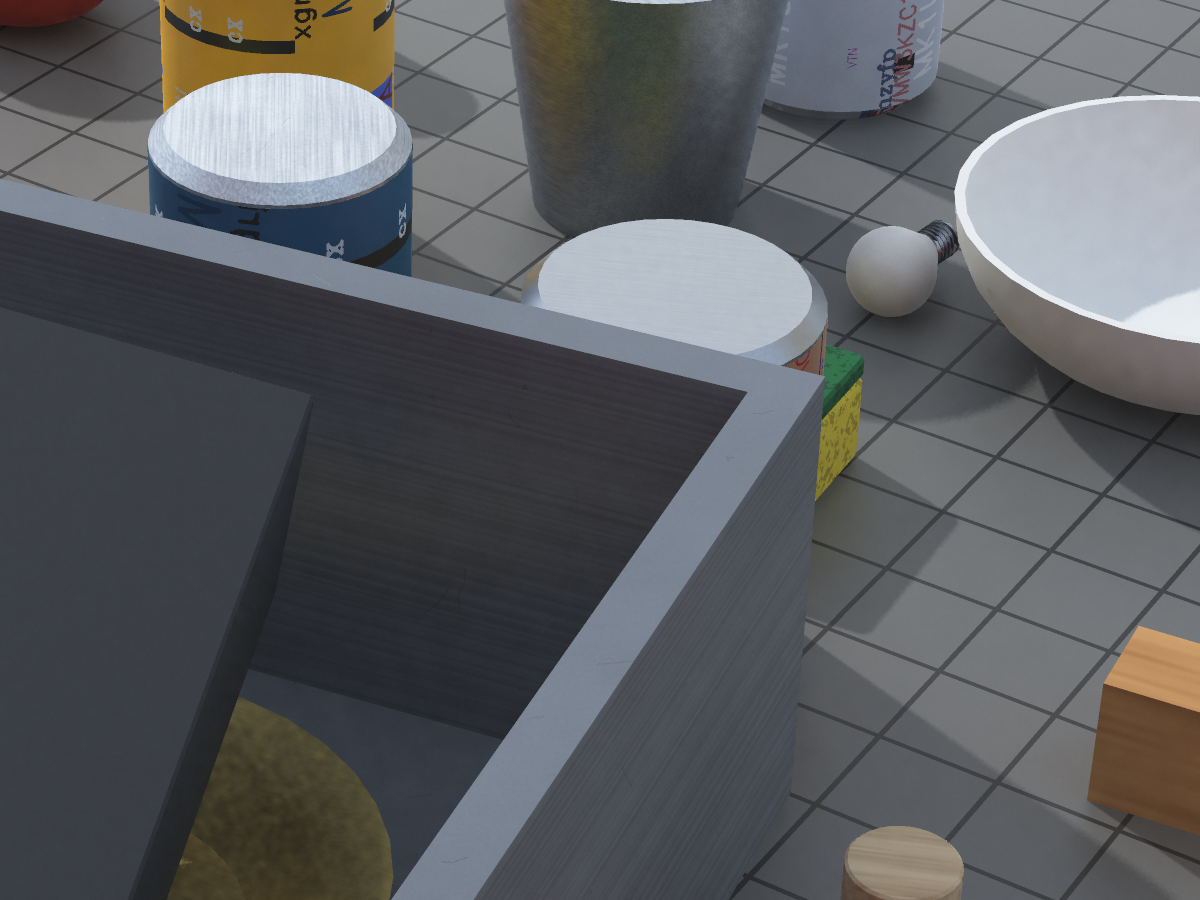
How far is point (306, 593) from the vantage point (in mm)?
887

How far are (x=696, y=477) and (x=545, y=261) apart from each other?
0.113 m

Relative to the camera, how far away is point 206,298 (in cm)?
85.1

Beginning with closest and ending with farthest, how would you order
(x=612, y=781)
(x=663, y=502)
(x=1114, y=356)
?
(x=612, y=781)
(x=663, y=502)
(x=1114, y=356)

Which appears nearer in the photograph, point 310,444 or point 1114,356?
point 310,444

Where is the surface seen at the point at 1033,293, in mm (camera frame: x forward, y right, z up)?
(993, 120, 43)

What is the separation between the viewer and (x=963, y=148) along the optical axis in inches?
45.60

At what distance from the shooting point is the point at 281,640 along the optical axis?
35.35 inches

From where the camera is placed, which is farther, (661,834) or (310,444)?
(310,444)

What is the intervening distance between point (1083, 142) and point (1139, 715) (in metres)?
0.280

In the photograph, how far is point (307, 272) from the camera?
0.843 m

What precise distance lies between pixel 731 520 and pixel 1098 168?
0.366 m

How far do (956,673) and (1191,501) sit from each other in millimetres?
109

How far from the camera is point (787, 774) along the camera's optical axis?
0.870 metres

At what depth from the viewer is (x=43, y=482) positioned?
770mm

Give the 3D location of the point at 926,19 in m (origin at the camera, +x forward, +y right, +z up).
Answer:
(1.161, 0.105, 0.139)

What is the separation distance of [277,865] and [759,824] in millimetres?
115

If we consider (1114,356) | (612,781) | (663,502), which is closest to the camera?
(612,781)

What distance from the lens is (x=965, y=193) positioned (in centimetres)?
104.1

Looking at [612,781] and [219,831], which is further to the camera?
[219,831]

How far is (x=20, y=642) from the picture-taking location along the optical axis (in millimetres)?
739

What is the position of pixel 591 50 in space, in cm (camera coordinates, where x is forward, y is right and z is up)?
(105.0, -0.2, 11.7)

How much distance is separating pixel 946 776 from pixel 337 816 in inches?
6.11
